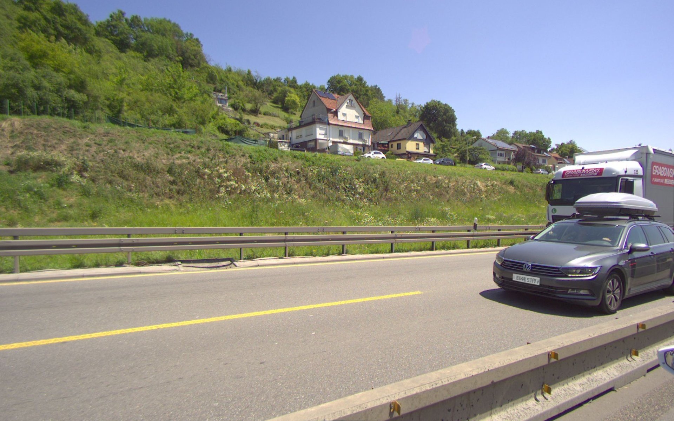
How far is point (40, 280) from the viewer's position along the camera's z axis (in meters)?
6.44

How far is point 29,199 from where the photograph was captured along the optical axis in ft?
46.4

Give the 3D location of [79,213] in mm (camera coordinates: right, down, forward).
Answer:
(-11122, 12, 14783)

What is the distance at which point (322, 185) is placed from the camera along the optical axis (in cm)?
2535

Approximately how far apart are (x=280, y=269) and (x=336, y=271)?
134cm

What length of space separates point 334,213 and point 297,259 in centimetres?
1141

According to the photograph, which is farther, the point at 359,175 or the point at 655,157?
the point at 359,175

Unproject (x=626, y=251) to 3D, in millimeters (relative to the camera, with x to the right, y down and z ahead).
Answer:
(4854, 621, 5838)

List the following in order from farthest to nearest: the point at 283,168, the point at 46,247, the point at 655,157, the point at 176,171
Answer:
the point at 283,168, the point at 176,171, the point at 655,157, the point at 46,247

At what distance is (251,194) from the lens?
18591mm

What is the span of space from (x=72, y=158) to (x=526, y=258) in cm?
2014

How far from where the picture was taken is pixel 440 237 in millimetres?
13076

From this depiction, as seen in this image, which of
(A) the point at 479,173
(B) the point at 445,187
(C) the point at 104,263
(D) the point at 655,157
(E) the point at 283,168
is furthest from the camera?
(A) the point at 479,173

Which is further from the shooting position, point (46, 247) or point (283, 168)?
point (283, 168)

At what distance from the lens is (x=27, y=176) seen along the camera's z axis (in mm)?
15288

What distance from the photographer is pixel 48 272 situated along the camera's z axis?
22.4 feet

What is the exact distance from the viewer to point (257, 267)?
8.27m

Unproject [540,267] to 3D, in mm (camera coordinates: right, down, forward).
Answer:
(3651, 945, 6275)

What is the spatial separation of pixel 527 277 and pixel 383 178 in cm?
2423

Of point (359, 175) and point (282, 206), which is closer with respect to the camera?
point (282, 206)

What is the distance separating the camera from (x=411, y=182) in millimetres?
32894

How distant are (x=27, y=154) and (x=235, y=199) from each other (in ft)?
30.9

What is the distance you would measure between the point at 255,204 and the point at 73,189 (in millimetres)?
8241
